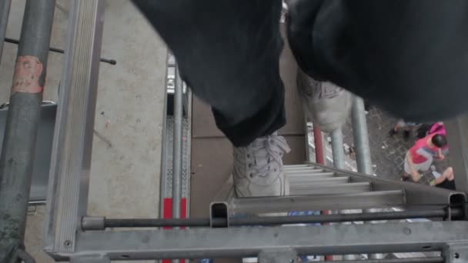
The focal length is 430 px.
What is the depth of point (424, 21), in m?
0.481
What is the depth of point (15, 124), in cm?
84.6
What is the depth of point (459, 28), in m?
0.485
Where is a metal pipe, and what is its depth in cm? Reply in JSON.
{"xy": [269, 221], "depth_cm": 67.7}
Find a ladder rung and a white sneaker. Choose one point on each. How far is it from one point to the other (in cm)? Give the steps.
Ladder rung: at (317, 202), depth ≈ 89.1 cm
White sneaker: at (261, 168), depth ≈ 91.4 cm
Gap in the image plane ≈ 13.5 cm
Depth gap = 91.4 - 89.1 = 2.3 cm
Distance = sqrt(gap in the image plane^2 + depth gap^2) = sqrt(13.5^2 + 2.3^2) = 13.7 cm
